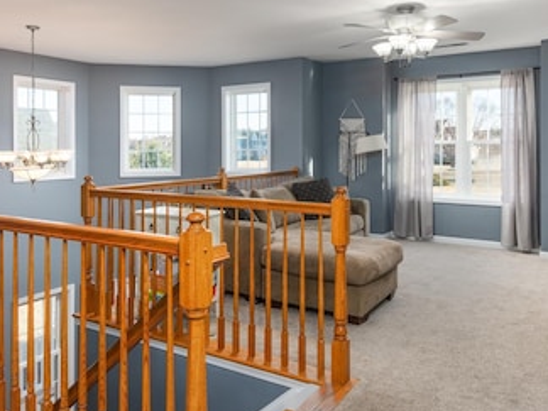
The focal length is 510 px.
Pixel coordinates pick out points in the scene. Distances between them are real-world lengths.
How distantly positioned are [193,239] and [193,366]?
0.43m

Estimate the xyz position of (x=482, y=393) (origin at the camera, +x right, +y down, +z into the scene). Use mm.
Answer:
(1089, 962, 2808)

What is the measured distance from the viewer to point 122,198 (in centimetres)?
389

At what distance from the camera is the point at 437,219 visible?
22.0 ft

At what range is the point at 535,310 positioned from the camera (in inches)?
160

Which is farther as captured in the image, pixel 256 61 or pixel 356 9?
pixel 256 61

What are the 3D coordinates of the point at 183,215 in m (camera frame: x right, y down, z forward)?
(-0.68, 0.06, 3.86)

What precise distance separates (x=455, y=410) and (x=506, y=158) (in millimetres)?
4150

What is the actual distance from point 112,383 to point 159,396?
348mm

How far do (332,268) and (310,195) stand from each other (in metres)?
2.20

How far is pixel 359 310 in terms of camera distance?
12.4 feet

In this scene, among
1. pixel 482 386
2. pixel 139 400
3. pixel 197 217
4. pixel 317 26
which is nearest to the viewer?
pixel 197 217

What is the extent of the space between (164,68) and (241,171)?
1.82 m

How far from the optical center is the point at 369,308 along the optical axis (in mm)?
3872

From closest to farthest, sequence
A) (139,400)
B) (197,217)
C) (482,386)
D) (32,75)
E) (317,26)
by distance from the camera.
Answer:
(197,217) < (482,386) < (139,400) < (317,26) < (32,75)

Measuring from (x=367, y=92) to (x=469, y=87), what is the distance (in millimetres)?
1267

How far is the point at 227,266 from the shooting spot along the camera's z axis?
14.8 feet

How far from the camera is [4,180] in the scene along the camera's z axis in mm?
5798

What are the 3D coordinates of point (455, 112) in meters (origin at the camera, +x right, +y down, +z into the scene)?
(2.33, -1.21, 6.47)

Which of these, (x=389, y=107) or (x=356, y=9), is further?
(x=389, y=107)

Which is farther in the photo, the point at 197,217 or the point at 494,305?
the point at 494,305

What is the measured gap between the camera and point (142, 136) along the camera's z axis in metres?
7.13

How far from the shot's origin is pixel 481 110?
249 inches
